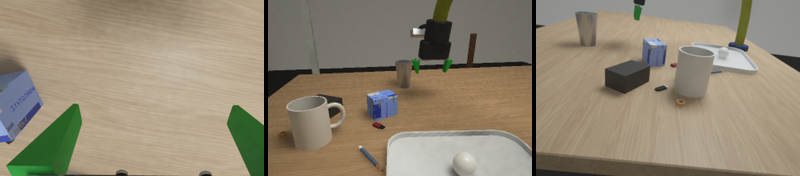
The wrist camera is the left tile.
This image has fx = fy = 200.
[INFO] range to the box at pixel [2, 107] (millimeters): 190
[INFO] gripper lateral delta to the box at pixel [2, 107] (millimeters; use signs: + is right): -141
